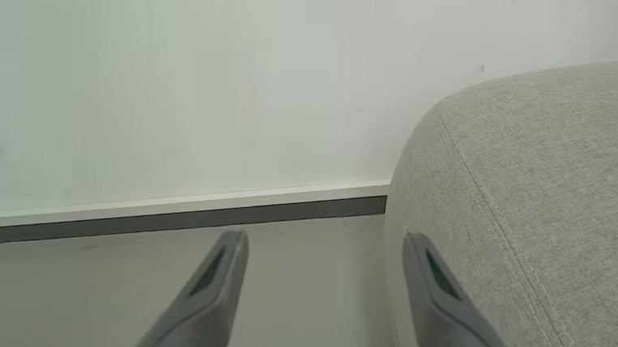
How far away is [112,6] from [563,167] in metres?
0.544

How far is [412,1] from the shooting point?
1.711 ft

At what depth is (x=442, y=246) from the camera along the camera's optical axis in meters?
0.242

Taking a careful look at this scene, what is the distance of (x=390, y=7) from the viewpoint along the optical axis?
52.7cm

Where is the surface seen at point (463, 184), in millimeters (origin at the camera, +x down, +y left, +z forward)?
(6, -100, 251)

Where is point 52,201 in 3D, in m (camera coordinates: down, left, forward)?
(0.049, 0.447, 0.706)

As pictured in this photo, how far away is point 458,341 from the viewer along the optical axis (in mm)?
71

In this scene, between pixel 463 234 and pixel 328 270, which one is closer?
pixel 463 234

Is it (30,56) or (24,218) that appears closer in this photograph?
(30,56)

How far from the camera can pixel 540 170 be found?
8.69 inches

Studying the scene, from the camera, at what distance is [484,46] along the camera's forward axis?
0.549 metres

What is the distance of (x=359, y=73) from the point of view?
0.574 m

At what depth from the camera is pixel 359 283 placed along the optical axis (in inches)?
23.25

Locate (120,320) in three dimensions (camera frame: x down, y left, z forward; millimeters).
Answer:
(218, 279, 576)

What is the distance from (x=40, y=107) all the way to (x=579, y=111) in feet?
2.220

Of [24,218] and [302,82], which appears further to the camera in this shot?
[24,218]

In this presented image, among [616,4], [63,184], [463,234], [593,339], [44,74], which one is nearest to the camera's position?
[593,339]

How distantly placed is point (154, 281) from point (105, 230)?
0.171 meters

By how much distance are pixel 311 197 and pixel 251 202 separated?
0.103m

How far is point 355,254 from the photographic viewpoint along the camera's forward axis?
0.641 meters

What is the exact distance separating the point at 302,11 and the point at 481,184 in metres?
0.379

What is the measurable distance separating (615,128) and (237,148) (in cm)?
51.3

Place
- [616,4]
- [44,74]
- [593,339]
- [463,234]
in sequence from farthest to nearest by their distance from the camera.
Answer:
[44,74], [616,4], [463,234], [593,339]
